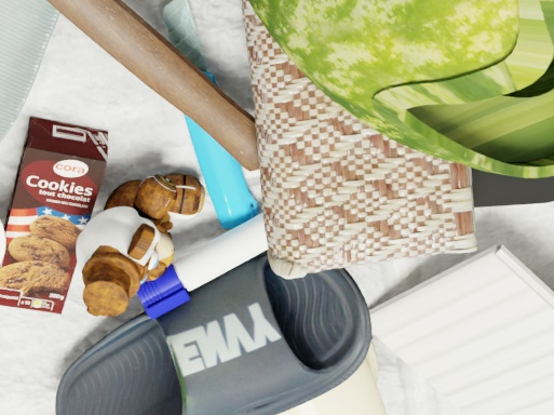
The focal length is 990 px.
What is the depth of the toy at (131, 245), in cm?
62.9
